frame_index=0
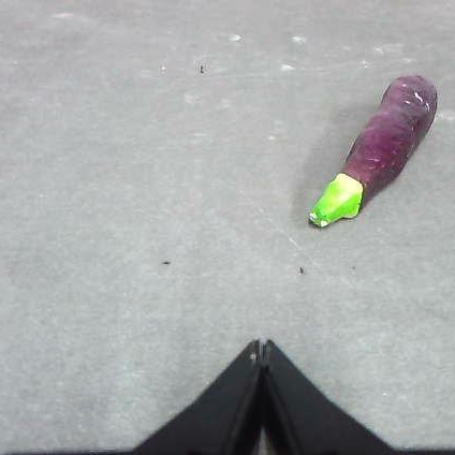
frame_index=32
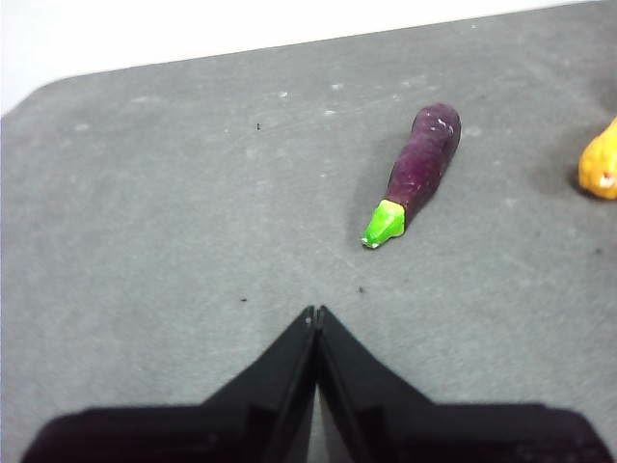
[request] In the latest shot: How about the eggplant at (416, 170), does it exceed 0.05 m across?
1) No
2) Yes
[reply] 1
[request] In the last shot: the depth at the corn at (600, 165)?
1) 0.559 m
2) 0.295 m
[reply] 2
